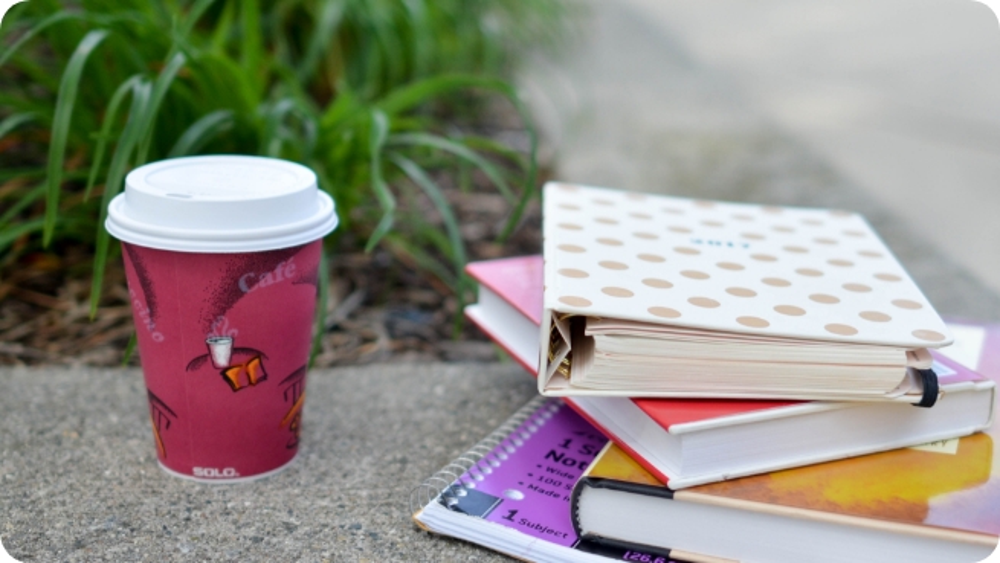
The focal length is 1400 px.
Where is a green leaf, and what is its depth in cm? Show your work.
Position in the image: (115, 183)
Edges: (90, 318), (142, 83)
Apparent size = √((142 - 90)² + (318 - 83)²) = 241 px
Real size ≈ 10.7 cm
Depth = focal length · real size / apparent size = 1400 · 10.7 / 241 = 62.2 cm
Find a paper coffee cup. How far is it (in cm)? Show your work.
Position in the image: (222, 305)
Edges: (219, 156), (228, 479)
Apparent size = √((228 - 219)² + (479 - 156)²) = 323 px
Real size ≈ 12.9 cm
Depth = focal length · real size / apparent size = 1400 · 12.9 / 323 = 55.9 cm
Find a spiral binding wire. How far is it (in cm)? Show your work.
Position in the image: (470, 460)
Edges: (409, 511), (556, 398)
Apparent size = √((556 - 409)² + (511 - 398)²) = 185 px
Real size ≈ 7.5 cm
Depth = focal length · real size / apparent size = 1400 · 7.5 / 185 = 56.8 cm
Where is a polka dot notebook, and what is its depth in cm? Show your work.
Position in the image: (725, 284)
Edges: (545, 263), (933, 308)
Apparent size = √((933 - 545)² + (308 - 263)²) = 391 px
Real size ≈ 16.1 cm
Depth = focal length · real size / apparent size = 1400 · 16.1 / 391 = 57.6 cm
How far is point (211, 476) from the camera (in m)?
0.582
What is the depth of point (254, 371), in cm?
56.7
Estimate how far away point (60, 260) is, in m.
0.789
